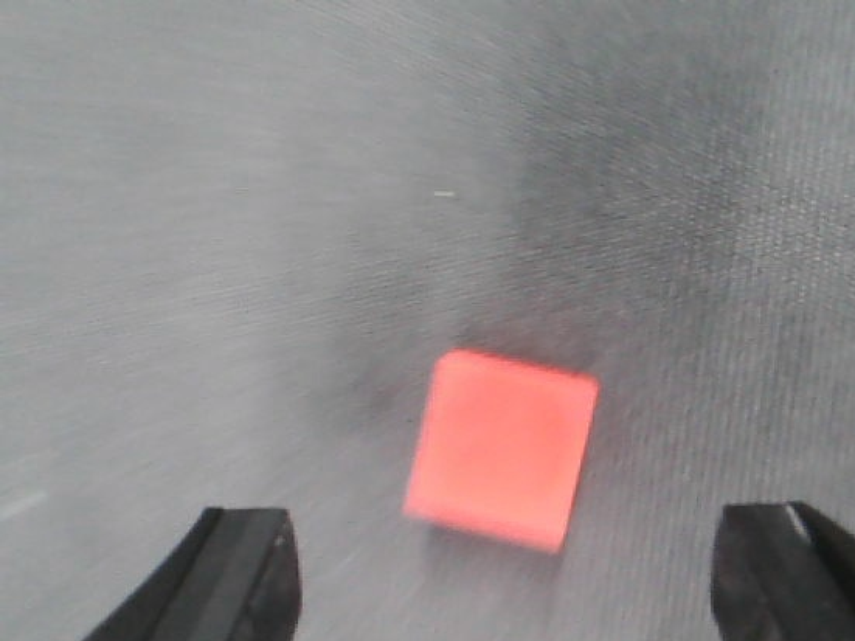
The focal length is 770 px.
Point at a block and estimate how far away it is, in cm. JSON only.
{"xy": [500, 449], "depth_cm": 16.1}
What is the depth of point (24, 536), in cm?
19.6
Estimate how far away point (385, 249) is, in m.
0.189
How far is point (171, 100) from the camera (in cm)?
19.1
